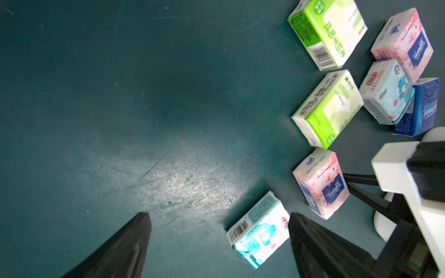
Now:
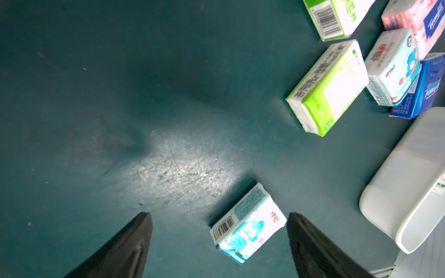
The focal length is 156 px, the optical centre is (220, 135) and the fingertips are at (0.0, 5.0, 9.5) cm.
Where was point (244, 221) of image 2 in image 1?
[257, 224]
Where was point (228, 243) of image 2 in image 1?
[243, 244]
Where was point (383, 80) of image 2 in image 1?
[378, 102]
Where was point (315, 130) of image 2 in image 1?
[319, 144]
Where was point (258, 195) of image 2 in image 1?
[270, 201]
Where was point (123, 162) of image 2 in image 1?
[160, 164]
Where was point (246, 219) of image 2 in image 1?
[259, 222]
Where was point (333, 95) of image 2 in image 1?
[331, 113]
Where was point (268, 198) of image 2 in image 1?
[278, 203]
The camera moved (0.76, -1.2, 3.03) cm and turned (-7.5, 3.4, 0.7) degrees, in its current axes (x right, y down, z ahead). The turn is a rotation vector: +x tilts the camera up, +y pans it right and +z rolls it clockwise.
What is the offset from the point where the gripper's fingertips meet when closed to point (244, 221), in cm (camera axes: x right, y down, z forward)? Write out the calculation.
Match in image 1: (257, 224)
Lens distortion: small
With the camera's turn undone = (257, 224) rotated by (7.5, -3.4, -0.7) degrees = (246, 197)
Disparity in y = 197 - 221 = -24 px
Pixels from centre = 197 - 135 = 62 px
Depth = (focal length · move down - pixels from centre · move ahead) / disparity = (156 · (-1.2) - 62 · 3.03) / (-24) = (-187.2 - 187.86) / (-24) = -375.06 / (-24) = 15.6 cm
Right of the camera ≈ 2.3 cm
Down from the camera ≈ 8.1 cm
Offset = (right, down, depth) - fingertips = (2.3, 8.1, 15.6) - (0.0, 5.0, 9.5) = (2.3, 3.1, 6.1) cm
If I closed now, would that point be between the fingertips? no
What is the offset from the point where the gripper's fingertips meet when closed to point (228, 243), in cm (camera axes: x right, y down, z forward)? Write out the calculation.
Match in image 1: (243, 244)
Lens distortion: small
With the camera's turn undone = (243, 244) rotated by (7.5, -3.4, -0.7) degrees = (233, 215)
Disparity in y = 215 - 243 = -28 px
Pixels from centre = 215 - 135 = 80 px
Depth = (focal length · move down - pixels from centre · move ahead) / disparity = (156 · (-1.2) - 80 · 3.03) / (-28) = (-187.2 - 242.4) / (-28) = -429.6 / (-28) = 15.3 cm
Right of the camera ≈ 0.8 cm
Down from the camera ≈ 9.9 cm
Offset = (right, down, depth) - fingertips = (0.8, 9.9, 15.3) - (0.0, 5.0, 9.5) = (0.8, 4.9, 5.8) cm
If I closed now, would that point be between the fingertips? no
